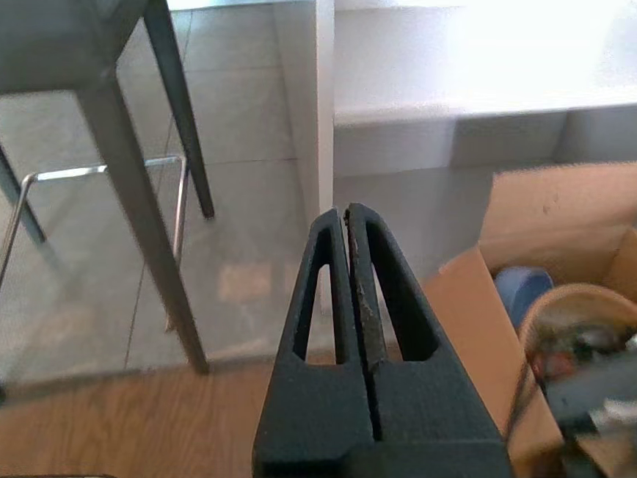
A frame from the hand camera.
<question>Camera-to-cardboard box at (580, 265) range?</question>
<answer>The depth is 77.2 centimetres.</answer>
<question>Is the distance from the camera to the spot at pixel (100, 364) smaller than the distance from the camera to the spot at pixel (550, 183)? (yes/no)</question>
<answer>No.</answer>
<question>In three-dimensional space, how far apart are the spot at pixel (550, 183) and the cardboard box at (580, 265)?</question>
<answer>About 20.6 centimetres, straight-line.</answer>
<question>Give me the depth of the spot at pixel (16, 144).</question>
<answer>132.4 centimetres from the camera.</answer>
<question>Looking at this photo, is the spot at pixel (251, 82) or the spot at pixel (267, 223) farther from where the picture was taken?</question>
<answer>The spot at pixel (251, 82) is the more distant one.</answer>
